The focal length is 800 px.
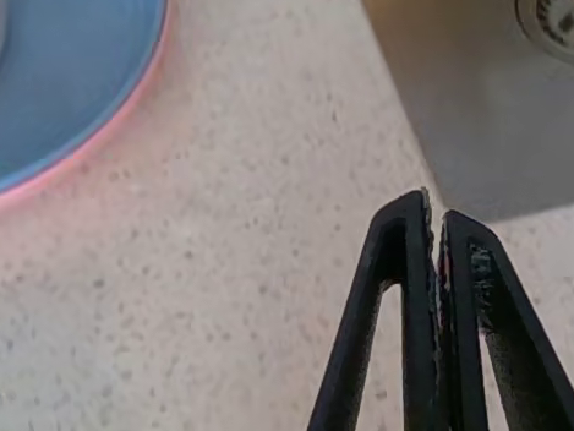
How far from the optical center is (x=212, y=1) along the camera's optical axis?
39.1cm

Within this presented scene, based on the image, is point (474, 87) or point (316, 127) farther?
point (474, 87)

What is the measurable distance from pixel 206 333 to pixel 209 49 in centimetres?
14.2

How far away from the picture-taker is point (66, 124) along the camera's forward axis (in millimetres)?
340

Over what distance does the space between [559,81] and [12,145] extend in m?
0.437

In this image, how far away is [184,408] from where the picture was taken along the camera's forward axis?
0.937ft

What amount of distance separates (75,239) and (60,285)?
21 mm

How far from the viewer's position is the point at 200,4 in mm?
391

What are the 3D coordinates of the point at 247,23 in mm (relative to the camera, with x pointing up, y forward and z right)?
(90, 382, -17)

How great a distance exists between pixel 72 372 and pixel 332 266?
10.5 cm

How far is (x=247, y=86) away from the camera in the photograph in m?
0.362

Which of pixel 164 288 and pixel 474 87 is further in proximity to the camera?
pixel 474 87

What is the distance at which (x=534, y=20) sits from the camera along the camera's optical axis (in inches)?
25.69

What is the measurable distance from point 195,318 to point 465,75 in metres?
0.392

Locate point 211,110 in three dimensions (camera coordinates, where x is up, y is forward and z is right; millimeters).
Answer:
(46, 356, -32)

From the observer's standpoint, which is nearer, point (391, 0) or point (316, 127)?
point (316, 127)

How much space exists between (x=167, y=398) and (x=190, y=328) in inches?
1.11

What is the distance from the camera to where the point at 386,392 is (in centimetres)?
27.7

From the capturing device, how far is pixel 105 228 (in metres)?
0.327

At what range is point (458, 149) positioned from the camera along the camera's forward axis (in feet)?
1.914

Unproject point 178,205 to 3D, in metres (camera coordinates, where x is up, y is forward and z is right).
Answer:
(0.004, 0.330, -0.043)
